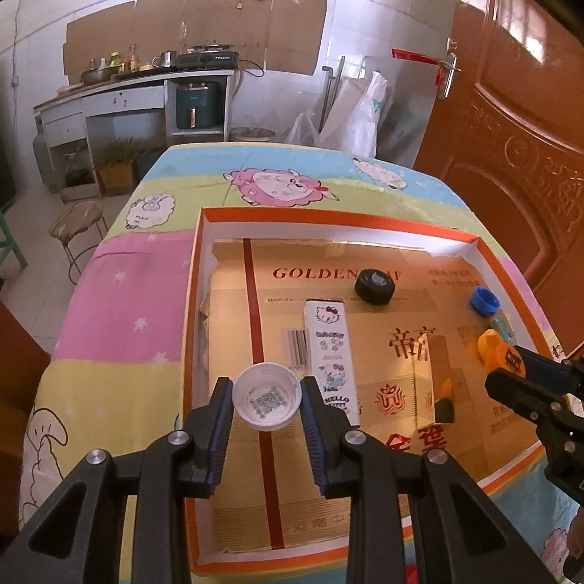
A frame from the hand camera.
**Find which of the white cap at <266, 392> and the blue cap at <484, 301> lies farther from the camera.
A: the blue cap B: the white cap**
A: the blue cap

**What gripper opening do I need for the white cap at <266, 392>?
A: 1.2 inches B: 4.6 inches C: 2.3 inches**
A: 1.2 inches

**Measure the straight-line distance from the white cap at <266, 392> to the blue cap at <484, 301>.
A: 8.3 inches B: 4.7 inches**
A: 8.3 inches

